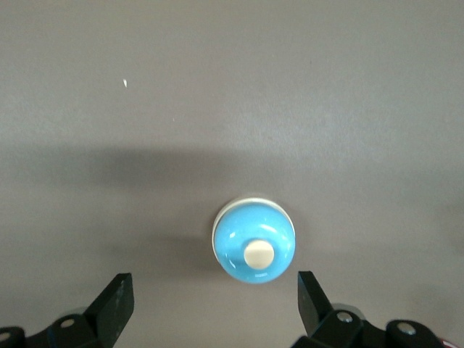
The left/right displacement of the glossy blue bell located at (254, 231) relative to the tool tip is 1 in to the right.
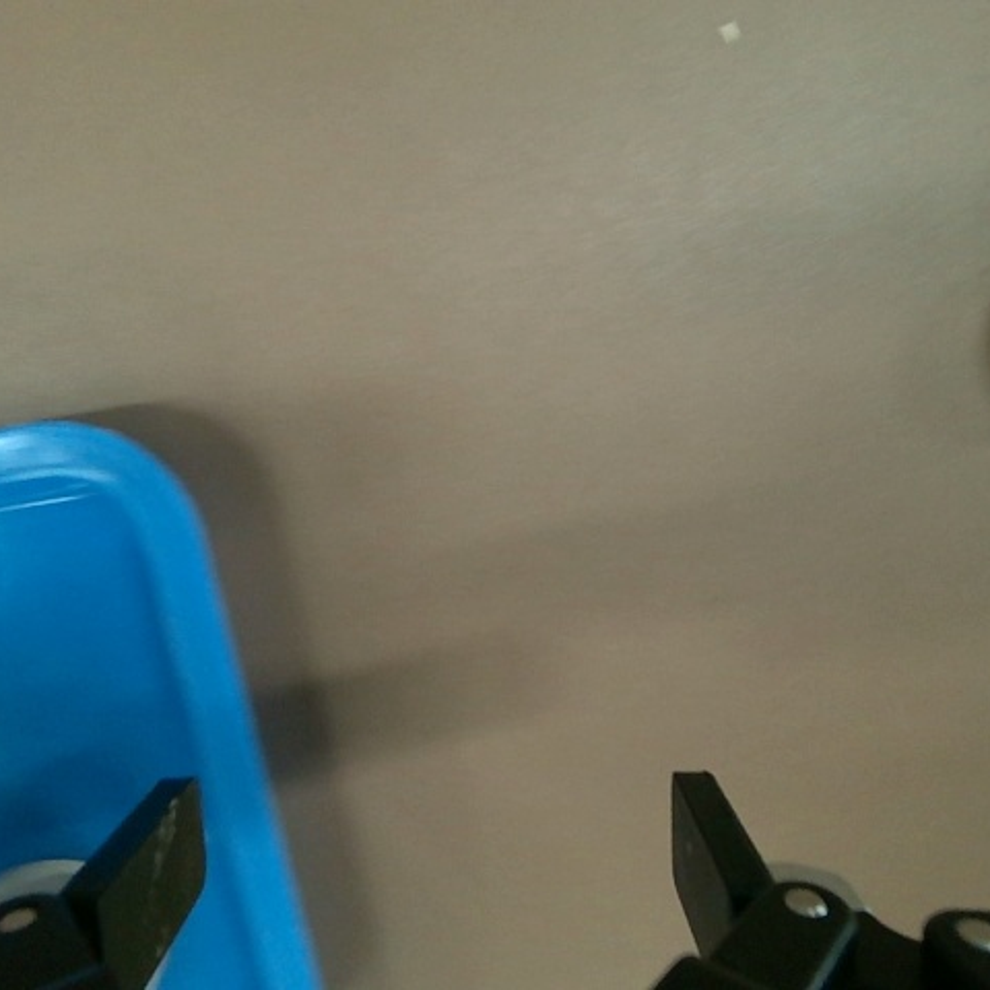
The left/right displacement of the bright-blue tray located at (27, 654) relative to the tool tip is 5 in to the left.
